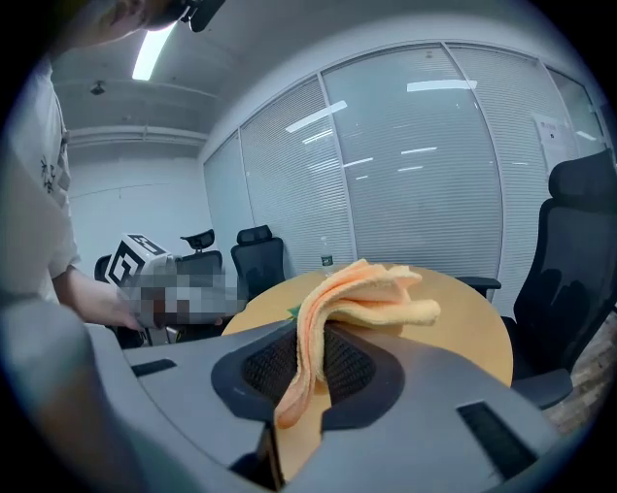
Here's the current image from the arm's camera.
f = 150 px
the surface at (265, 280) distance from the surface at (266, 229): 0.5 m.
the surface at (266, 229) depth estimate: 1.4 m.
the surface at (203, 195) depth (from camera): 2.1 m.
